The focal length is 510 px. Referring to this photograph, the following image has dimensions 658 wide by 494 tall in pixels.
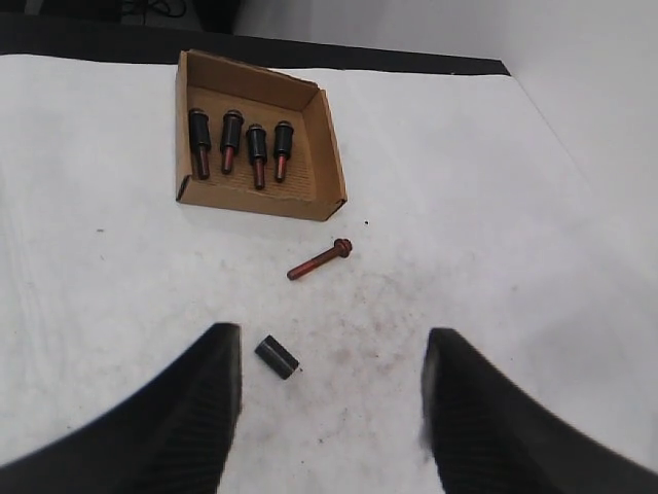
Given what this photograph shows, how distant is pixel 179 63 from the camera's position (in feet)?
1.616

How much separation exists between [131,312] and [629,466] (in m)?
0.366

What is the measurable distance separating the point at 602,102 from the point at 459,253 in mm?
389

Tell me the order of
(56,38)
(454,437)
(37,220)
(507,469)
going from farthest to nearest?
(56,38), (37,220), (454,437), (507,469)

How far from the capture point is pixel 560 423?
0.079m

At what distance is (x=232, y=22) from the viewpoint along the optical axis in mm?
1697

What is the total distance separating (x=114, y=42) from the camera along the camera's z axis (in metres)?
0.508

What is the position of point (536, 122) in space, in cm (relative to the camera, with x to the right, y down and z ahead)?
(33.5, -16.5, 83.0)

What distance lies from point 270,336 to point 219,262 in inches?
3.10

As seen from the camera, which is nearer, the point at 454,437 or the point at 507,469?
the point at 507,469

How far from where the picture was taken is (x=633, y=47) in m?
0.720

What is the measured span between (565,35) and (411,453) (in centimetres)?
68.1

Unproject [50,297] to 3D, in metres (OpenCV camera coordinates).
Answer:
(-0.196, 0.051, 0.360)

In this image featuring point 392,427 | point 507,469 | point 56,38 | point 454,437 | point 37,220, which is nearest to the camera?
point 507,469

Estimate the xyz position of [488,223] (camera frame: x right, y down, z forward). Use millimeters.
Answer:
(198, -1, 633)

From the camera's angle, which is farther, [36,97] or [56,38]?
[56,38]

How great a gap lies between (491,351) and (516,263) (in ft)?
0.453

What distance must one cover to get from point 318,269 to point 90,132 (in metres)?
0.233

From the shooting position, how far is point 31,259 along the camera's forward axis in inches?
14.47

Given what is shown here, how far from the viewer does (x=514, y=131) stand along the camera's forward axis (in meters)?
0.784

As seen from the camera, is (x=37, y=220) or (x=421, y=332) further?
(x=421, y=332)

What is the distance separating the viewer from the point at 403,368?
46.2cm

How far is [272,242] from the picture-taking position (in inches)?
18.50
